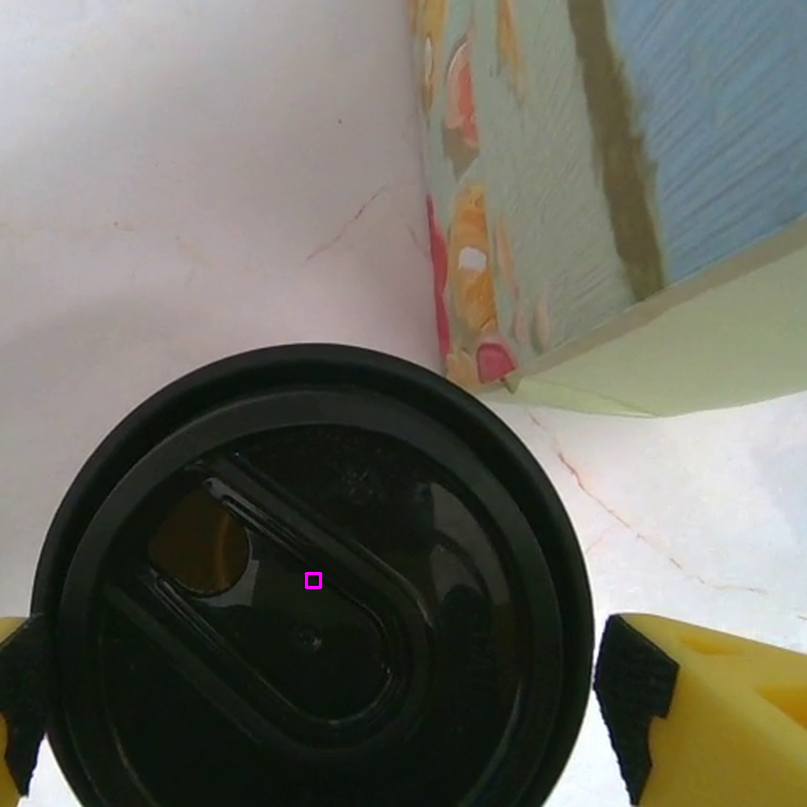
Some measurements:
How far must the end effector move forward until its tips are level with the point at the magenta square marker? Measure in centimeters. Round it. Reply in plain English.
The point at the magenta square marker is 1 cm ahead.
